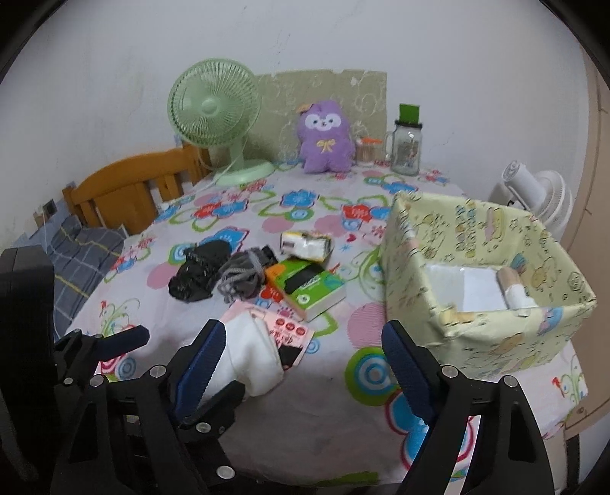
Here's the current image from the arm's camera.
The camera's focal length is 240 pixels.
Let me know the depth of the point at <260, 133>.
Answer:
Roughly 24.6 inches from the viewpoint.
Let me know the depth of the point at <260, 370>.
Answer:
Roughly 6.2 inches from the viewpoint.
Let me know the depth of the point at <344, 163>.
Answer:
Roughly 21.1 inches from the viewpoint.
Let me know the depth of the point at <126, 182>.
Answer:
Roughly 27.1 inches from the viewpoint.
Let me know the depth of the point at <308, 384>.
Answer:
Roughly 6.8 inches from the viewpoint.
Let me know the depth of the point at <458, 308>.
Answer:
Roughly 7.9 inches from the viewpoint.
